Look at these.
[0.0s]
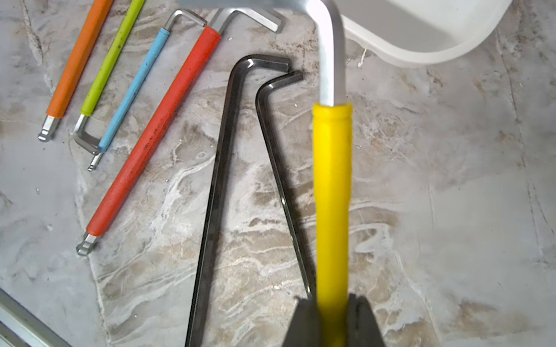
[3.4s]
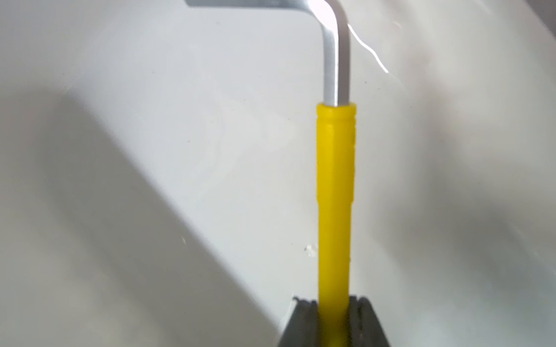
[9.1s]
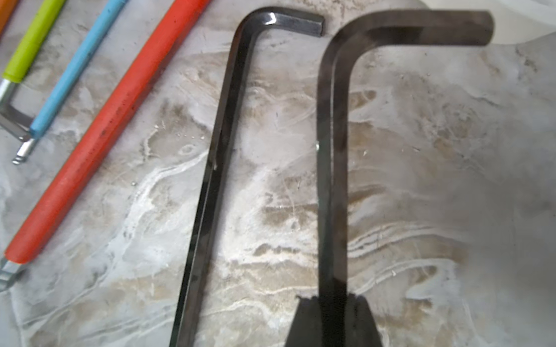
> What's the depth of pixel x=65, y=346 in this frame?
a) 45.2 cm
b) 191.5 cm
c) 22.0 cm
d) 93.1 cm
c)
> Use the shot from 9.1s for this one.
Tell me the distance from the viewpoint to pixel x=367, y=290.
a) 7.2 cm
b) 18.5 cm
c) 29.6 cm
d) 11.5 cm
b)
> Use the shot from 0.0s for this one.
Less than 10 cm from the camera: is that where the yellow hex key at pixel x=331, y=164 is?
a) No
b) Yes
b)
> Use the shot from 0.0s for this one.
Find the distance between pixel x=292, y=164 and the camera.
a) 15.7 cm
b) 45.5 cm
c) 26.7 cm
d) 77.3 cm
c)
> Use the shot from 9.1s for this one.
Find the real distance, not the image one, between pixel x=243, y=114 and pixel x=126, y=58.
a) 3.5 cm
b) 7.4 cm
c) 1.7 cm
b)
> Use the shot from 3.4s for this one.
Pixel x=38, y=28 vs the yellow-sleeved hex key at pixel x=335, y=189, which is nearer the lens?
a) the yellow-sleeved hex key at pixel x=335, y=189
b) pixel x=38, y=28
a)
